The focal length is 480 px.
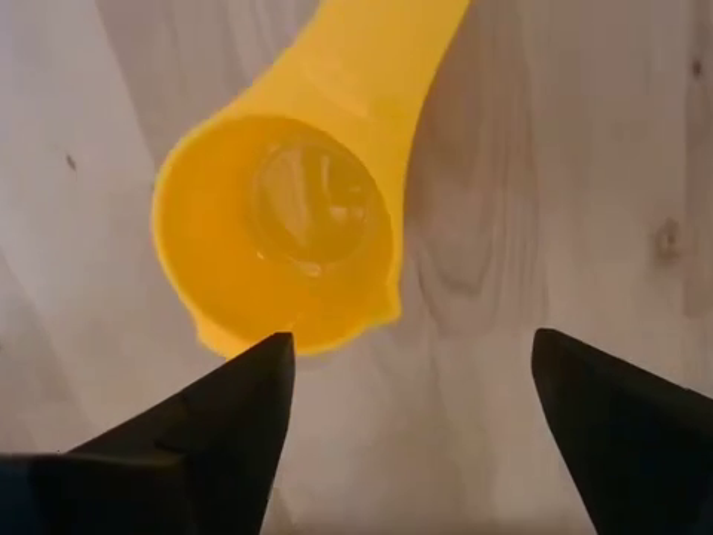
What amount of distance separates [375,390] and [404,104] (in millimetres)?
128

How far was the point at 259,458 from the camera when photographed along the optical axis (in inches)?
3.23

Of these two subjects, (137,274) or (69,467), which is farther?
(137,274)

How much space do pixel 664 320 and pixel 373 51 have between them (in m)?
0.140

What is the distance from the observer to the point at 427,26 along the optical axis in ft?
0.382

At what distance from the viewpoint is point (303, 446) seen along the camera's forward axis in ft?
0.751

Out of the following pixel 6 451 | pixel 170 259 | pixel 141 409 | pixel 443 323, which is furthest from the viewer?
pixel 6 451

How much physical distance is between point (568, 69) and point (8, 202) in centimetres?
22.8

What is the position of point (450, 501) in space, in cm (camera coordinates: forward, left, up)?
(22.3, -4.5, -11.0)

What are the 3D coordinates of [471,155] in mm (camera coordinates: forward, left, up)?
(163, -39, 38)

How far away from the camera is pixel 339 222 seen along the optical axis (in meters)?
0.174

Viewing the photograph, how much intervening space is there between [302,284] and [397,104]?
0.072 meters

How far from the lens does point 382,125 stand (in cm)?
12.2

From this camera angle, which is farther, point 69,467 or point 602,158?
point 602,158

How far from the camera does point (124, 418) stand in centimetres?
24.7

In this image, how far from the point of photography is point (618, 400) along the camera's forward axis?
0.241 feet

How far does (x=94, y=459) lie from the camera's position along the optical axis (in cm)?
4.2

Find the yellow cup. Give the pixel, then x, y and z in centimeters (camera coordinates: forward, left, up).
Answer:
[282, 232], at (17.8, 2.7, 1.3)
